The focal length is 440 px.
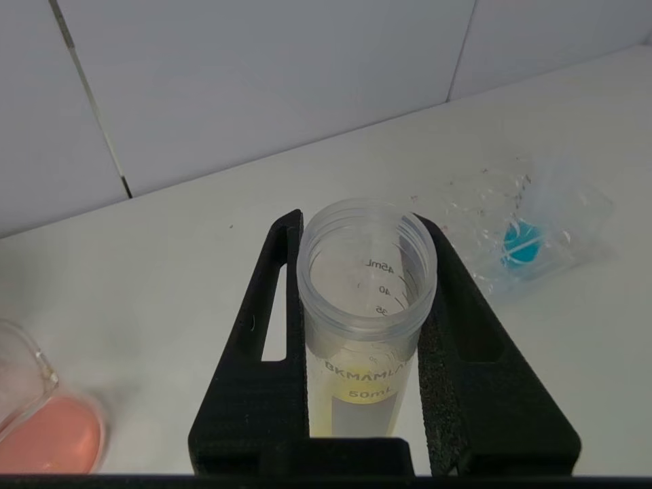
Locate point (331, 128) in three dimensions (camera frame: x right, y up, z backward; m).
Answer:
(0.005, 0.133, -0.500)

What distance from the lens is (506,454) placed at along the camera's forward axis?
0.206 feet

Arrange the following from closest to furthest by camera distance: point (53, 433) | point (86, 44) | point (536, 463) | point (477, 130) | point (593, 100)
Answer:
point (536, 463) → point (53, 433) → point (86, 44) → point (477, 130) → point (593, 100)

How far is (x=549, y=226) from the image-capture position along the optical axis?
43.8cm

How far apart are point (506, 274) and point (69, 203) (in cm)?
40.8

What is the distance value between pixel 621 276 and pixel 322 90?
0.34 meters

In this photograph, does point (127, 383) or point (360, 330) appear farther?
point (127, 383)

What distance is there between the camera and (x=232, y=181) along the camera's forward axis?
0.45 meters

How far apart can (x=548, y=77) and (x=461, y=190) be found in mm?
292

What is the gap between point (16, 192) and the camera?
1.213 feet

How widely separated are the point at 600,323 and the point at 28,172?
0.50 meters

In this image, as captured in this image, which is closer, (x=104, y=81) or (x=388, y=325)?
(x=388, y=325)

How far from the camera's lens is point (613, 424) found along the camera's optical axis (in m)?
0.32

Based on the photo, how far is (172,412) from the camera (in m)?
0.31

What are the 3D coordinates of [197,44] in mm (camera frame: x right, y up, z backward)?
(-107, 167, -360)

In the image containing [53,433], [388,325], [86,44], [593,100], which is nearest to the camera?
[388,325]

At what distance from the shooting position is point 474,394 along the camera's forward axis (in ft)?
0.23

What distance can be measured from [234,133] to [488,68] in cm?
34.4

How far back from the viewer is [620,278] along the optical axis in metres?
0.40

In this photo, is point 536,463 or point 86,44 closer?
point 536,463

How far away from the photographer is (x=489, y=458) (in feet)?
0.21

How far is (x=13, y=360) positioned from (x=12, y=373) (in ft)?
0.04

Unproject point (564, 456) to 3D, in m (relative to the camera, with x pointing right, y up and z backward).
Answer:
(0.034, -0.030, -0.063)
